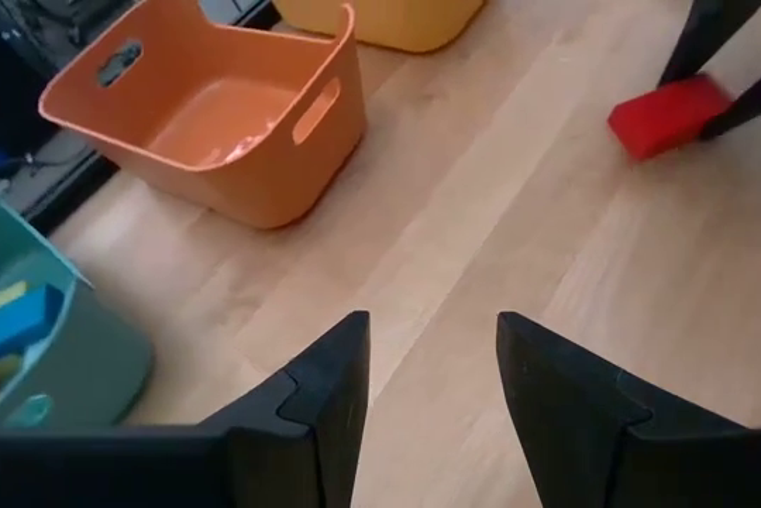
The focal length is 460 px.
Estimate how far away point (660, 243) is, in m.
0.24
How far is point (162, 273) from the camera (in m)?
0.31
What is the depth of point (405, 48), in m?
0.35
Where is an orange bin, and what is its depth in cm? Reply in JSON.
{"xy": [217, 119], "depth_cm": 37.6}
